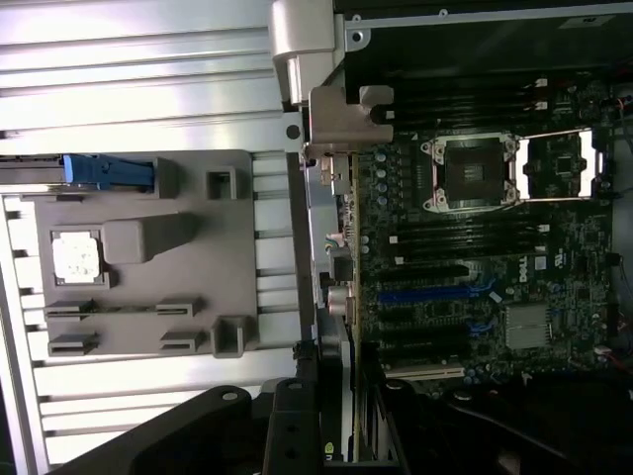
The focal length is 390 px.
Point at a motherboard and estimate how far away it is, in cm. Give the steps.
Pixel: (478, 227)
Endpoints: (468, 118), (508, 377)
Size in the image = sqrt((508 - 468)^2 + (377 - 118)^2) = 262 px
Real size ≈ 26.9 cm
Depth = focal length * real size / size in the image = 390 * 26.9 / 262 = 40.0 cm
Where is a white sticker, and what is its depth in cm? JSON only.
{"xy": [541, 259], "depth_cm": 39.1}
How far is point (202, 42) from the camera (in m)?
0.375
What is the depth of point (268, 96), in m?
0.383
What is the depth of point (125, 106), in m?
0.383
